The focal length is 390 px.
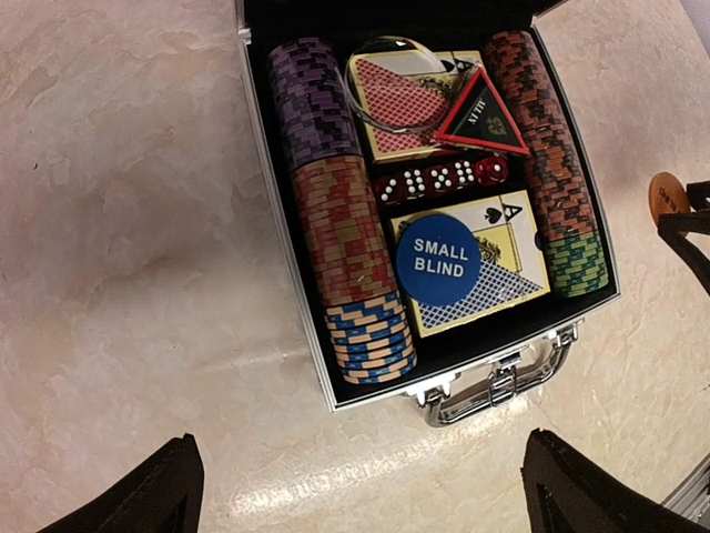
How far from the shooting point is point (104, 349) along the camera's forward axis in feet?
0.629

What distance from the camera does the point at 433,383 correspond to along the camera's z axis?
196mm

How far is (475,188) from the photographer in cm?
22.3

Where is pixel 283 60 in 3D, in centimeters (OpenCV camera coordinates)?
(-3.7, -10.6, 18.1)

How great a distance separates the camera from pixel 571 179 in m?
0.206

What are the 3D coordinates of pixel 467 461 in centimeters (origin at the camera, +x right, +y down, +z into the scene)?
(7.3, 12.8, 23.0)

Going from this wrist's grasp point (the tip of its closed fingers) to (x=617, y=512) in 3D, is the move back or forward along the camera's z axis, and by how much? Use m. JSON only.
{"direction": "back", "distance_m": 0.043}

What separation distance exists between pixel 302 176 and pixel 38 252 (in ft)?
0.567

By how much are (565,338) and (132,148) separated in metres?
0.288

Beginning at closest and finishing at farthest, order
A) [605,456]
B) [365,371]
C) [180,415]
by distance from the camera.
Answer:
1. [365,371]
2. [180,415]
3. [605,456]

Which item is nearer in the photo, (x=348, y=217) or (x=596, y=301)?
(x=348, y=217)

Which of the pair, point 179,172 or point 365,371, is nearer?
point 365,371

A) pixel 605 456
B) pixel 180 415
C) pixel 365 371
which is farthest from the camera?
pixel 605 456

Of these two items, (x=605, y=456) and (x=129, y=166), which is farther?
(x=605, y=456)

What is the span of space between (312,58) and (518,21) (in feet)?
0.491

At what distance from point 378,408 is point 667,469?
332 mm

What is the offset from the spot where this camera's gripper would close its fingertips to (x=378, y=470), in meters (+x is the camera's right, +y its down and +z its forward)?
(0.013, 0.073, 0.124)

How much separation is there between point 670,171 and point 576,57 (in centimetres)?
14.7

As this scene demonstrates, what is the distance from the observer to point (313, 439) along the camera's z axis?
21.2cm

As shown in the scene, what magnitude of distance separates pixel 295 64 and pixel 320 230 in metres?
0.086

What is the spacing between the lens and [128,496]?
6.1 cm

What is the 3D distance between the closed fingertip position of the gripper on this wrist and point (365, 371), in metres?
0.084

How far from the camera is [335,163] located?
179 mm

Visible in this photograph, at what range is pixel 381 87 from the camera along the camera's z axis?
20.1 centimetres

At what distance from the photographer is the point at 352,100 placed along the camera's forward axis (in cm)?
19.3

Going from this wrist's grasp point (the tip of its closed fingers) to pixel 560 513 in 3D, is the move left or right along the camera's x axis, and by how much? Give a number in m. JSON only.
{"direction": "right", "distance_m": 0.050}

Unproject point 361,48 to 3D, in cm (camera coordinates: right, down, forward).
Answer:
(0.3, -12.3, 19.8)
